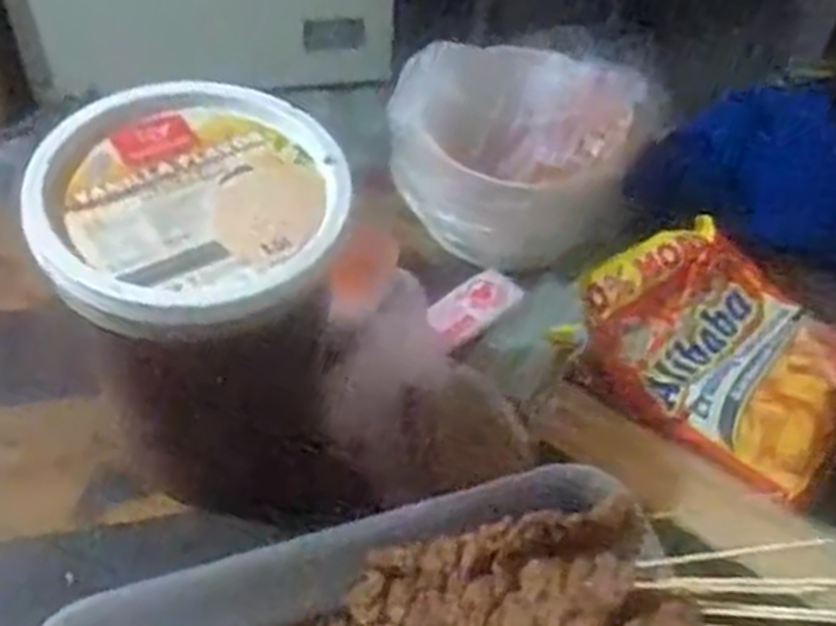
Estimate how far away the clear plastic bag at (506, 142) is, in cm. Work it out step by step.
Opposite edges: (386, 114), (658, 114)
True size ≈ 21.9 cm
Size in pixels = 658 − 386 = 272 px
Focal length ≈ 1020 px
Distance = focal length × true size ÷ size in pixels = 1020 × 21.9 ÷ 272 = 82.1 cm
